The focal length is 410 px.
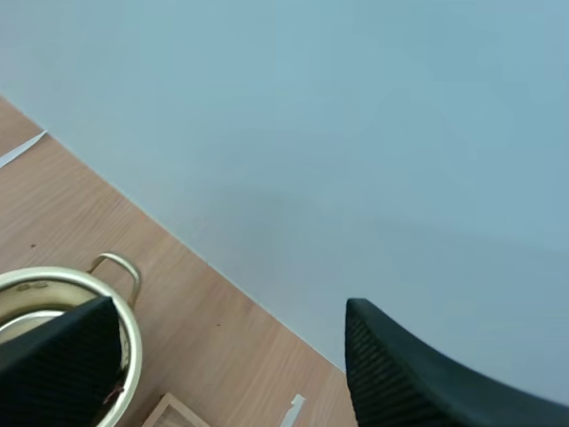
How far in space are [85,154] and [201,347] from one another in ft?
0.920

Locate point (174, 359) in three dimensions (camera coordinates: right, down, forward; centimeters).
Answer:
(-12.2, 16.1, 45.1)

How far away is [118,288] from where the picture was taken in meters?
0.463

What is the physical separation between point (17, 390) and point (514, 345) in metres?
0.375

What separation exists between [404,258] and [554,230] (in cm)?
11.5

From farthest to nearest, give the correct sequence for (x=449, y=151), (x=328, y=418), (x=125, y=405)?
(x=328, y=418)
(x=125, y=405)
(x=449, y=151)

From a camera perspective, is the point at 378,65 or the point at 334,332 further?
the point at 334,332

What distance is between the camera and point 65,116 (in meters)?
0.475

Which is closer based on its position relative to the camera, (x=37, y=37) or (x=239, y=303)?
(x=37, y=37)

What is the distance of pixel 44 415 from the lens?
0.269 ft

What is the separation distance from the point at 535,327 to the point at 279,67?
0.281 m

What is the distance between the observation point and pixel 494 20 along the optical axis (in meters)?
0.199

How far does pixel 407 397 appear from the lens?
74 mm

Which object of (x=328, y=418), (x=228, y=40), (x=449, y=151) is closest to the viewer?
(x=449, y=151)

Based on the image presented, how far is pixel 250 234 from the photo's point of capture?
17.26 inches

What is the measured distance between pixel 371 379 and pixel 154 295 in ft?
1.397

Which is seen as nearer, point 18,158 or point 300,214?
point 300,214

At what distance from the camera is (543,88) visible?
0.209 meters

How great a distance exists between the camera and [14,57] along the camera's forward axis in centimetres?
45.2

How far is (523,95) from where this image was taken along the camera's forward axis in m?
0.215

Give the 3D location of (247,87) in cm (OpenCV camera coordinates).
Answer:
(-2.8, -9.6, 30.9)

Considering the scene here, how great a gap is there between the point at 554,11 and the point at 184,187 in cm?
35.5

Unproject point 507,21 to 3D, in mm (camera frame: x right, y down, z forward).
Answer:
(109, -94, 197)
